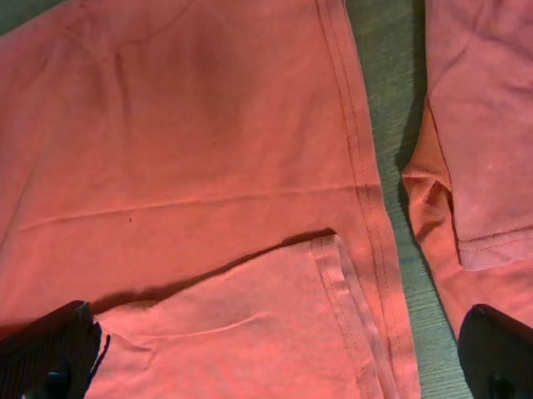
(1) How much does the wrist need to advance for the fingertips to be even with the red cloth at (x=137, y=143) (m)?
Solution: about 0.177 m
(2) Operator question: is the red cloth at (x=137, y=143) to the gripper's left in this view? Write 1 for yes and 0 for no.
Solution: 1
